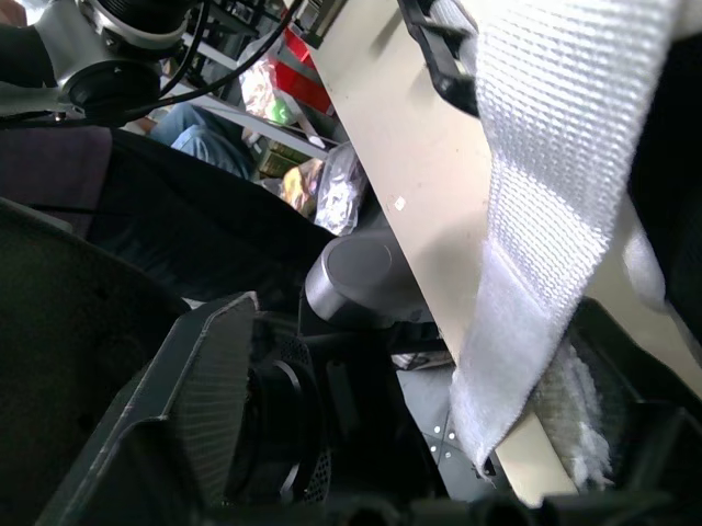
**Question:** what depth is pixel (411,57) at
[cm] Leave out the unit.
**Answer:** 19.5

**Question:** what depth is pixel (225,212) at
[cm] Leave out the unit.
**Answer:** 84.0

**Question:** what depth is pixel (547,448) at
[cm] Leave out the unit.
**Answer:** 10.0

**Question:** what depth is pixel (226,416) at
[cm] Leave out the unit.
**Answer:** 8.1

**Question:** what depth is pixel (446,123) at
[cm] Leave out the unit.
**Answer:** 16.9

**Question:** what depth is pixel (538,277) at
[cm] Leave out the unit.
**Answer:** 7.6

